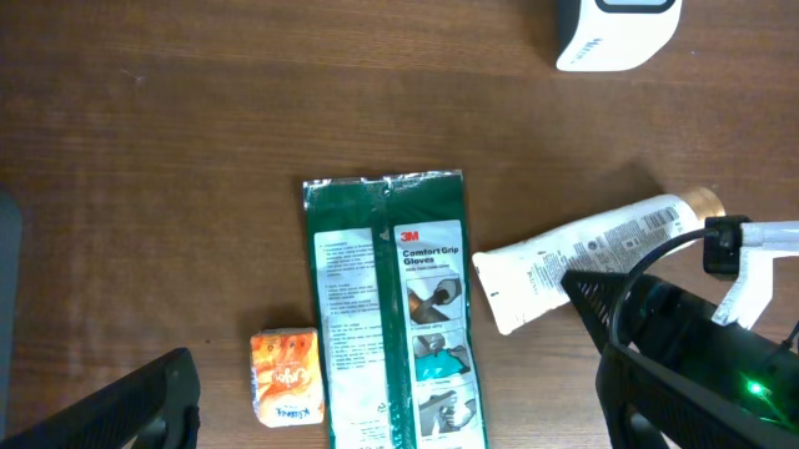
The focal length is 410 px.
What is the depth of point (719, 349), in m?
0.25
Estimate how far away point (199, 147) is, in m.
0.35
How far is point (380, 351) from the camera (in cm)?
34.5
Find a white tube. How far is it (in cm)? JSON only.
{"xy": [601, 243], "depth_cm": 35.8}
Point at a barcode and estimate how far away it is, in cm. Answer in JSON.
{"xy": [658, 218], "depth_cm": 35.9}
